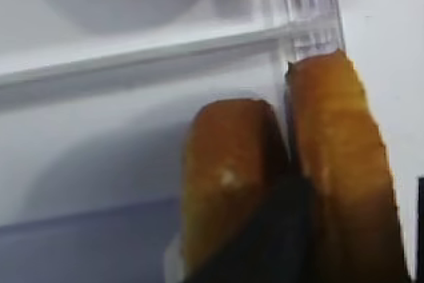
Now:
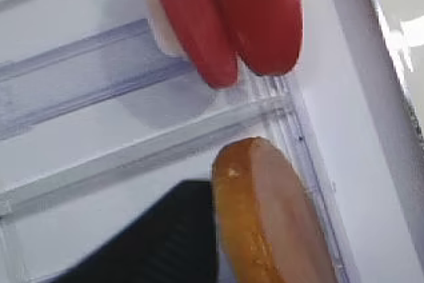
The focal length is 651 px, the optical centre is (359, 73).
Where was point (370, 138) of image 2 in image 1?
out of view
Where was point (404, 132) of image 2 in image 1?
out of view
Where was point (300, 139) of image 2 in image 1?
hidden
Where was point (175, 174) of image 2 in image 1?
[113, 114]
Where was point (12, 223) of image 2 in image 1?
out of view
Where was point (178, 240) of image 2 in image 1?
on the gripper
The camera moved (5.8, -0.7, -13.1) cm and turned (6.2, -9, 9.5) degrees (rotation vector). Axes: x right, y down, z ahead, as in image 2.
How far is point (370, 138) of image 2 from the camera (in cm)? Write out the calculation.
In image 1: out of view, so can't triangulate
Depth by eye: about 34.7 cm
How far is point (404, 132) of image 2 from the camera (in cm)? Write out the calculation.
In image 1: out of view, so can't triangulate
Depth by eye: about 34.6 cm
